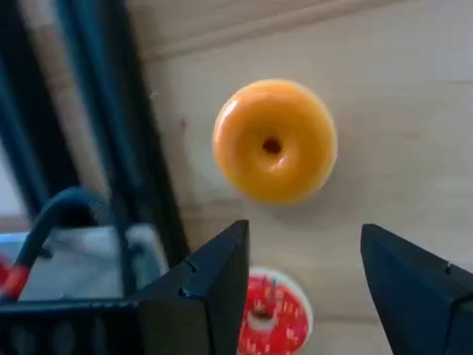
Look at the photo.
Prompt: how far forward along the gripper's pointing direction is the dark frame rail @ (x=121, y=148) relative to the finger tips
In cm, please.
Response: 4.2 centimetres

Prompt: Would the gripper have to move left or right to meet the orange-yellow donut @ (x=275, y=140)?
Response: left

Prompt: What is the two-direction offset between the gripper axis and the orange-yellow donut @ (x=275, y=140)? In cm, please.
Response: left by 1.2 centimetres, up by 2.7 centimetres

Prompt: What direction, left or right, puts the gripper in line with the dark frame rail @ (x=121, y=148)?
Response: left

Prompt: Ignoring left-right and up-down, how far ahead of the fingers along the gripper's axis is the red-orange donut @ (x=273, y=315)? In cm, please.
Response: 2.3 centimetres

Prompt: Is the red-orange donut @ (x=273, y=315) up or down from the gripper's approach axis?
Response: down

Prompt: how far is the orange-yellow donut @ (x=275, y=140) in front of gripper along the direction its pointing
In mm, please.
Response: 26 millimetres

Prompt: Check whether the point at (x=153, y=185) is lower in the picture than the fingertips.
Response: no

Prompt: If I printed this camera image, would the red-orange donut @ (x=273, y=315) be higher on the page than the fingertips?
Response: no

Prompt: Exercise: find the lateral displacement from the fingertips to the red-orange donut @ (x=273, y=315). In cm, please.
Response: left by 1.4 centimetres

